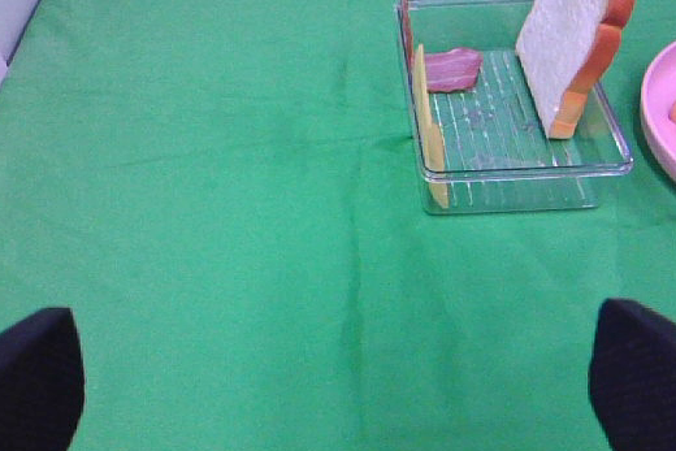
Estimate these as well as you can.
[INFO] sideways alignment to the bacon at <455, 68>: right: 10 cm
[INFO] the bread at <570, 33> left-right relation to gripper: right
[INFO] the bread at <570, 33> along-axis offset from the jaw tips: 35 cm
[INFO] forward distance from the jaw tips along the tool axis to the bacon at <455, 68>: 42 cm
